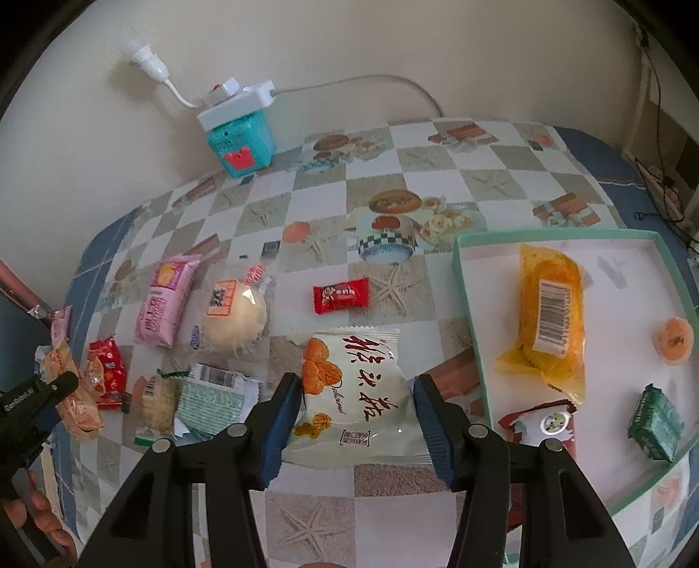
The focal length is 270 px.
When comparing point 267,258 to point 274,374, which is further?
point 267,258

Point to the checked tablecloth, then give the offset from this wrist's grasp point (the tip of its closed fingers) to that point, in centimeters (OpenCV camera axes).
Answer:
(437, 184), offset (8.9, -17.1, 13.1)

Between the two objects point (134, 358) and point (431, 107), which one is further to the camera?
point (431, 107)

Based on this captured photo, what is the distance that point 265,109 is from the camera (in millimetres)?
315

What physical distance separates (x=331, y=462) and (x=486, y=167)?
330 mm

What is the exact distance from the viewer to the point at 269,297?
23.1cm

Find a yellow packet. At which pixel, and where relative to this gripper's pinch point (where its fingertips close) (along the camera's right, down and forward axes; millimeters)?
[550,323], offset (117, -27, 0)

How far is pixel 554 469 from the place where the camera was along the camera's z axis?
0.157ft

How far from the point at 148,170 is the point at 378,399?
22.72 inches

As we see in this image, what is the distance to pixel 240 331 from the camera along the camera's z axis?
181 mm

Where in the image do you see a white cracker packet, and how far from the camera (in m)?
(354,393), 0.100 m

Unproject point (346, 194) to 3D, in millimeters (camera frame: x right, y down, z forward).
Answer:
(-8, -124, 275)

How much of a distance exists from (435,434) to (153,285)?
28.7 cm

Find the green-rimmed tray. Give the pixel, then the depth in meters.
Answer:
[467,301], 0.169 meters

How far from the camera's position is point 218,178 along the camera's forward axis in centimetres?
37.0

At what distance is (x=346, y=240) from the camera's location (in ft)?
0.799

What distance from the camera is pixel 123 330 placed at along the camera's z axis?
258mm

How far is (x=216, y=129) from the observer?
28.4 centimetres

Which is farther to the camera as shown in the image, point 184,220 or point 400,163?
point 184,220

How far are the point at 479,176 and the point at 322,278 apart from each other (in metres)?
0.214

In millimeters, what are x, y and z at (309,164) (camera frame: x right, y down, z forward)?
(-60, -195, 323)
